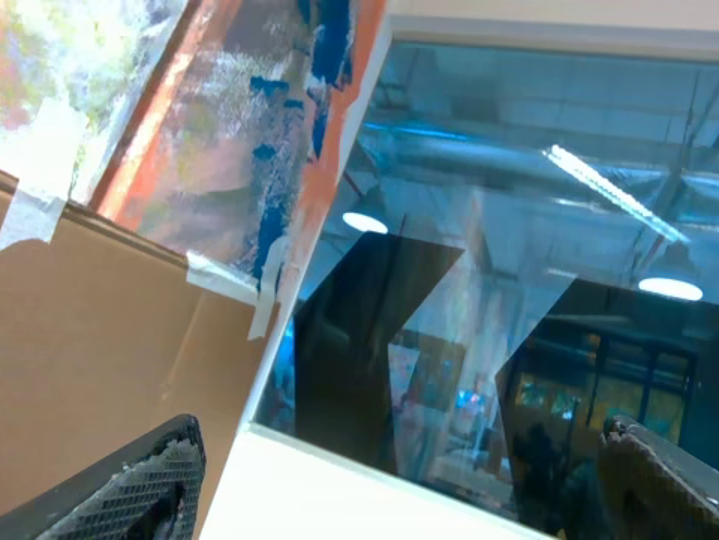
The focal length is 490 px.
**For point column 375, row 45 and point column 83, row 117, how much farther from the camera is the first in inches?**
20.7 inches

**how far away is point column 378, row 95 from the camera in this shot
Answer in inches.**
42.0 inches

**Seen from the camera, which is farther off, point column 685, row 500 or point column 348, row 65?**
point column 348, row 65

